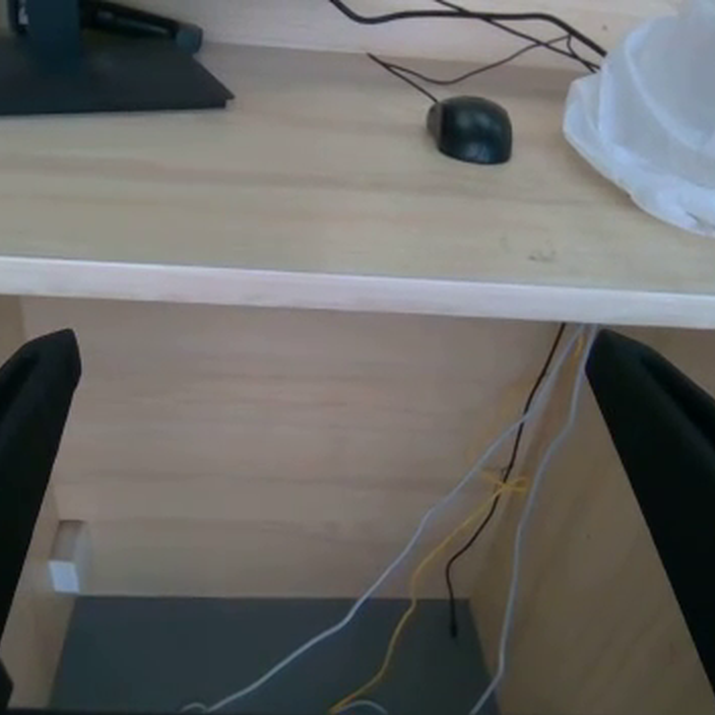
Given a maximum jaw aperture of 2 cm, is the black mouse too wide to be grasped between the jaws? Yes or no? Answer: Yes
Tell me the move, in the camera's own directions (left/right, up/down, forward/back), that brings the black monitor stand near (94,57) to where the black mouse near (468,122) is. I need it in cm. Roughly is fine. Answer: 28 right; 9 down; 8 back
